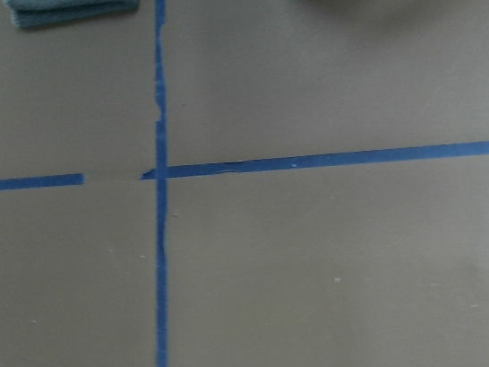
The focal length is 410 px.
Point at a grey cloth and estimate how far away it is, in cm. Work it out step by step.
Location: (70, 10)
Edge pixels: (10, 13), (121, 13)
Size in pixels = 121 - 10 = 111 px
Actual size ~ 10.6 cm
Distance from the camera = focal length * actual size / size in pixels = 410 * 10.6 / 111 = 39.2 cm
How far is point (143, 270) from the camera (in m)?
0.35
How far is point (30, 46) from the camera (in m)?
0.38
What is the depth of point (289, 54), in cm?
34.5
